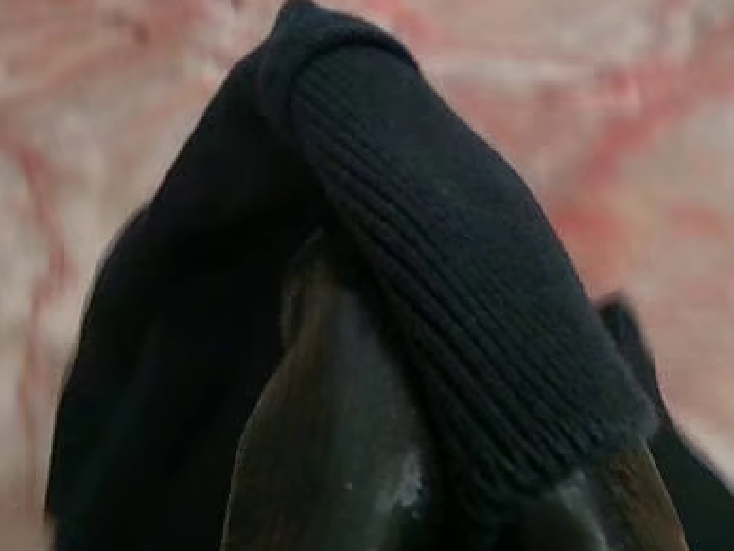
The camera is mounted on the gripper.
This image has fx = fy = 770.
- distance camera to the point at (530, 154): 15.3 inches
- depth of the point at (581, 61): 18.0 inches
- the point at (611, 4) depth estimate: 20.2 inches
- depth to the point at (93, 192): 16.9 inches
